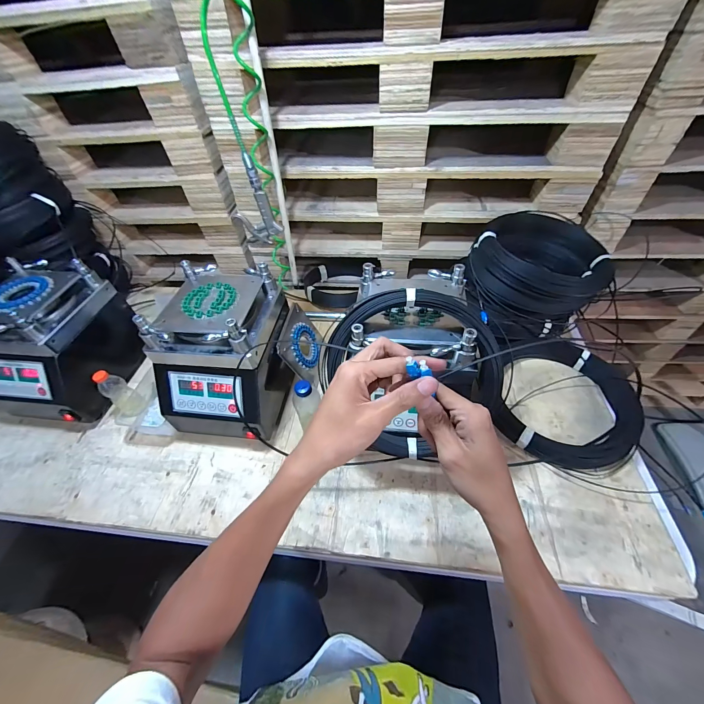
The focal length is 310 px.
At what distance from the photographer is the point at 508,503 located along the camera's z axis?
0.276 metres

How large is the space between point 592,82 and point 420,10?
422 mm

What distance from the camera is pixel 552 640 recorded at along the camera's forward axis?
269 mm

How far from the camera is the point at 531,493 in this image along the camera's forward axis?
598 millimetres

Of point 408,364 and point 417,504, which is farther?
point 417,504

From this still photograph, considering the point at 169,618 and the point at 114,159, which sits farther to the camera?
the point at 114,159

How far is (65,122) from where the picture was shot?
1.013m

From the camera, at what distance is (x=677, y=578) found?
0.501 meters

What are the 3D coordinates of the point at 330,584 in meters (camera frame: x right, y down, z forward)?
(-0.082, 0.878, 1.168)

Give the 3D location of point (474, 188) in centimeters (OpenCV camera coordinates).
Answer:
(38.7, -51.7, 97.7)

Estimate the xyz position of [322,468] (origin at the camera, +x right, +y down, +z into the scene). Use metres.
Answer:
(-0.026, 0.102, 0.271)

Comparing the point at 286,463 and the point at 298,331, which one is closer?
the point at 286,463

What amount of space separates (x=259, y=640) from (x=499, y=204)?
121.0 cm

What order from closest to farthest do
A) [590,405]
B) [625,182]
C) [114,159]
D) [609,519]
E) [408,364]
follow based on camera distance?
[408,364] → [609,519] → [590,405] → [625,182] → [114,159]

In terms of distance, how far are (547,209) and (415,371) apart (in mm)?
907

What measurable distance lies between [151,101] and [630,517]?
1.479 metres

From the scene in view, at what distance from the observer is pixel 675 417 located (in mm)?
1406

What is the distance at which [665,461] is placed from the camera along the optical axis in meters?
1.416

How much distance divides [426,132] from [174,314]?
0.755 metres

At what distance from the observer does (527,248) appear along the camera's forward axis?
33.79 inches

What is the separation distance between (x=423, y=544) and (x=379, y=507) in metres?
0.099

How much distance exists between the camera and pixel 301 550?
563 millimetres

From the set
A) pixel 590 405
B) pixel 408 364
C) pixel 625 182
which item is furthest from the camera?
pixel 625 182
